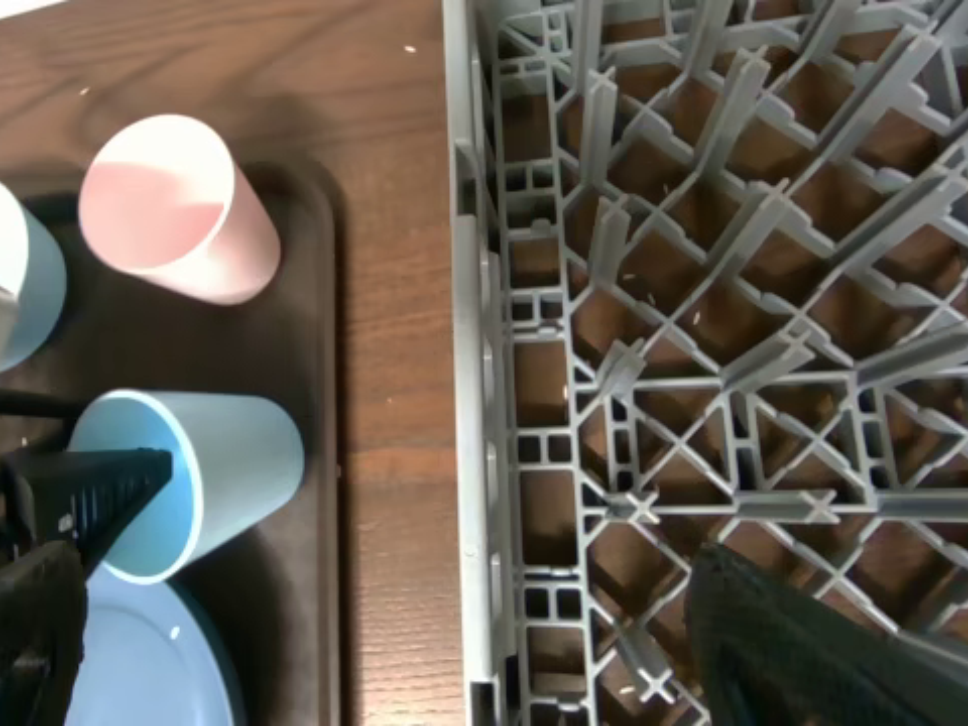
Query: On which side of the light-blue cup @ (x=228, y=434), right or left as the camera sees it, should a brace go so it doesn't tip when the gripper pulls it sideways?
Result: right
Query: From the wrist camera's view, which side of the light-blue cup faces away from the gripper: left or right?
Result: left
